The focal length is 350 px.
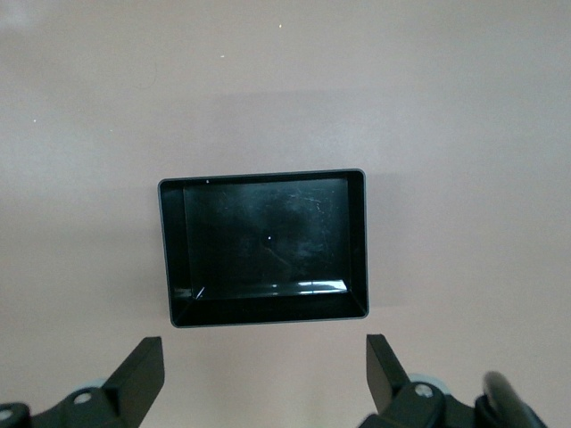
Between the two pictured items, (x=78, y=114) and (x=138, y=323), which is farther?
(x=138, y=323)

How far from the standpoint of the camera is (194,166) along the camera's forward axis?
24.54 inches

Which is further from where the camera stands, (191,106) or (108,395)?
(191,106)

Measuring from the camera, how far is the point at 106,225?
2.084 ft

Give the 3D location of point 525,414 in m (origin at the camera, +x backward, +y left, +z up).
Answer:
(-0.092, -0.064, -0.053)

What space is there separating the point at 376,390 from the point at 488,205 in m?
0.60

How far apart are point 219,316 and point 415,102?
50.2 centimetres

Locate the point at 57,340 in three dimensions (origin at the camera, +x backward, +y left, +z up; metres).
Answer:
(-0.661, 0.445, -0.241)

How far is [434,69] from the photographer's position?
0.60 metres

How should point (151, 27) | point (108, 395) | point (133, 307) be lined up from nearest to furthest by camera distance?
point (108, 395) < point (151, 27) < point (133, 307)

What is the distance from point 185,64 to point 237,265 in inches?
14.57

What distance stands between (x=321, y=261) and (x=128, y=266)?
36.3cm

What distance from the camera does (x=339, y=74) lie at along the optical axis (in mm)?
602

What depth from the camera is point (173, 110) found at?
2.002 feet

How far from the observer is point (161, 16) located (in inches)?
23.28

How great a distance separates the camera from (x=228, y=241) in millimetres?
639

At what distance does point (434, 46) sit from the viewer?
595 mm

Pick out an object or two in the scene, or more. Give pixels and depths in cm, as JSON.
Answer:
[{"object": "box", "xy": [177, 250], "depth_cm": 58.4}]
